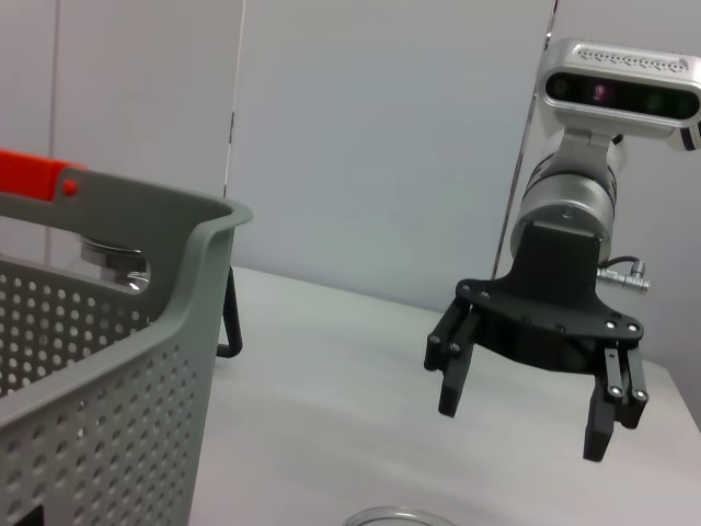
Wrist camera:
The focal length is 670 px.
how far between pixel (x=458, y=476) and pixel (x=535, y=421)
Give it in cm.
around 14.1 cm
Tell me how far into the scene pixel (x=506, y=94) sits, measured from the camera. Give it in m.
around 0.806 m
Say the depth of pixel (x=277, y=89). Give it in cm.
around 88.1 cm
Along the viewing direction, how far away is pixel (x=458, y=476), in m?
around 0.484 m
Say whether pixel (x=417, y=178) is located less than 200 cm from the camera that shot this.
yes
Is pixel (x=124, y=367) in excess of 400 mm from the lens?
no
